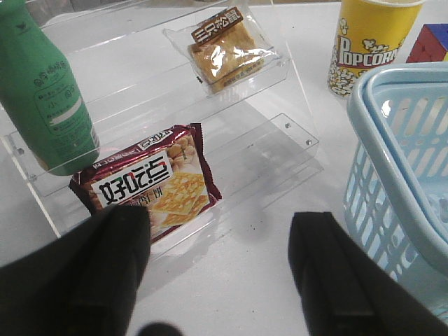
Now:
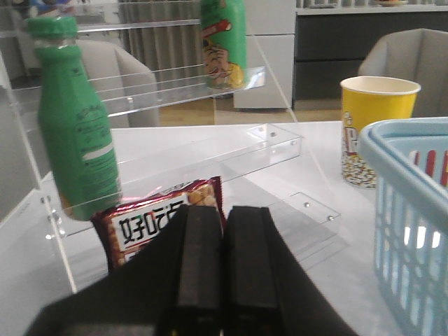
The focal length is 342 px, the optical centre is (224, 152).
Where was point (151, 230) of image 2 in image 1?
[132, 188]
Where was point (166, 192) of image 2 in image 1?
[144, 146]
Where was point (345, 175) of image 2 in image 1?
[331, 84]
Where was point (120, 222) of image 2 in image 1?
[101, 187]
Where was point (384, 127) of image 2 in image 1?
[379, 78]
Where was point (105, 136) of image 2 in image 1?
[71, 96]
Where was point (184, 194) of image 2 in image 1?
[163, 150]
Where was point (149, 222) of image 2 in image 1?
[129, 182]
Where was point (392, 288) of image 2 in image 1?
[356, 224]
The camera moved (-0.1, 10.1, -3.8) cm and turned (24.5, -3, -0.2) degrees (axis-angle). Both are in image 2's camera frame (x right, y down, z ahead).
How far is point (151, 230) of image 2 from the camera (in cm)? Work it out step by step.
Match in image 1: (132, 188)
Lens distortion: small
Without the rotation = (132, 188) rotated by (-24.5, 3, 0.2) degrees = (138, 351)
Parallax in y = 351 - 230 = 121 px
Pixels from centre = 351 - 152 = 199 px
Depth = (focal length * move down - pixels from centre * move ahead) / parallax = (342 * 10.1 - 199 * (-3.8)) / 121 = (3454.2 - (-756.2)) / 121 = 4210.4 / 121 = 34.8 cm
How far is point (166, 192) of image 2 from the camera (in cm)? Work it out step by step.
Match in image 1: (144, 146)
Lens distortion: small
Without the rotation = (144, 146) rotated by (-24.5, 3, 0.2) degrees = (156, 300)
Parallax in y = 300 - 192 = 108 px
Pixels from centre = 300 - 152 = 148 px
Depth = (focal length * move down - pixels from centre * move ahead) / parallax = (342 * 10.1 - 148 * (-3.8)) / 108 = (3454.2 - (-562.4)) / 108 = 4016.6 / 108 = 37.2 cm
